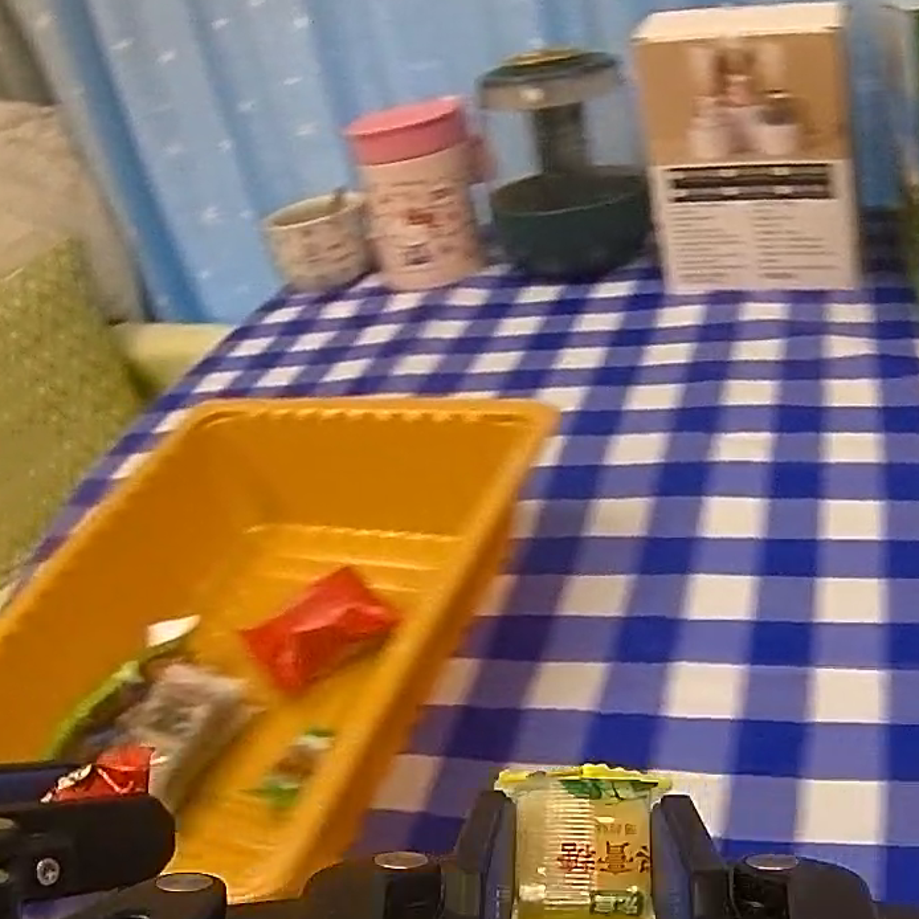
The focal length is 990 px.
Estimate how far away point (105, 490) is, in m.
0.599
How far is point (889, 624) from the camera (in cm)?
39.8
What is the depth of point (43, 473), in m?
1.191
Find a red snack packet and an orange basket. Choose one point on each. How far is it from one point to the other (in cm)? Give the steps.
Red snack packet: pixel (337, 617), depth ≈ 42.0 cm
Orange basket: pixel (256, 498), depth ≈ 52.5 cm
Gap in the image plane ≈ 9.6 cm
Depth gap = 52.5 − 42.0 = 10.5 cm
Total distance = √(gap in the image plane² + depth gap²) = √(9.6² + 10.5²) = 14.2 cm
